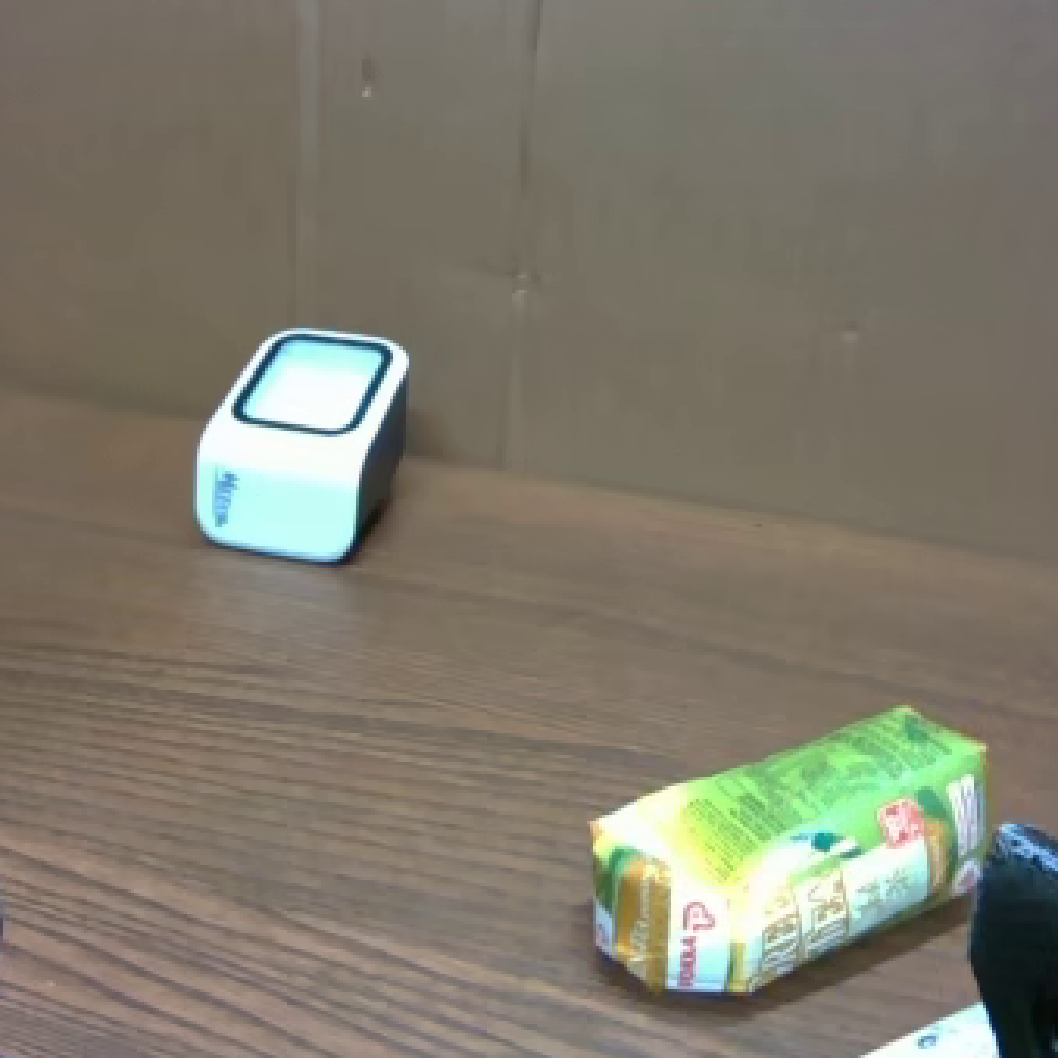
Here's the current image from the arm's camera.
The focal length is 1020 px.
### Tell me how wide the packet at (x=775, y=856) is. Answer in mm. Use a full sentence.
The physical width of the packet at (x=775, y=856) comes out to 59 mm.

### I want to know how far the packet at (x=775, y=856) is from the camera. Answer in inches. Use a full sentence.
The range from the camera to the packet at (x=775, y=856) is 11.6 in.

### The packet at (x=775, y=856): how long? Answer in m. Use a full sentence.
The estimated length of the packet at (x=775, y=856) is 0.131 m.

